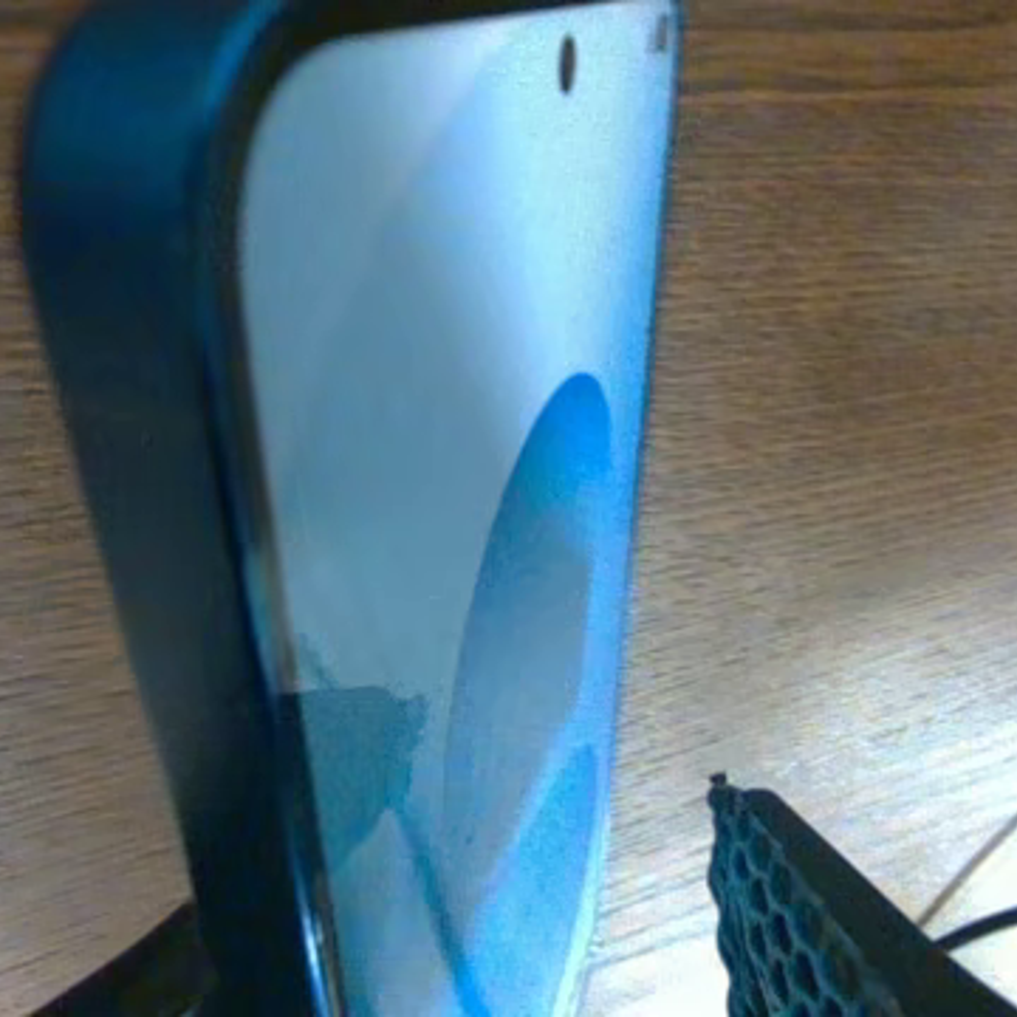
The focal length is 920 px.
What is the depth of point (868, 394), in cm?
13.1
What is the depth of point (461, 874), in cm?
11.8
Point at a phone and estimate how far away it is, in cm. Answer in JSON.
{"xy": [343, 185], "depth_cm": 7.6}
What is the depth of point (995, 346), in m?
0.137
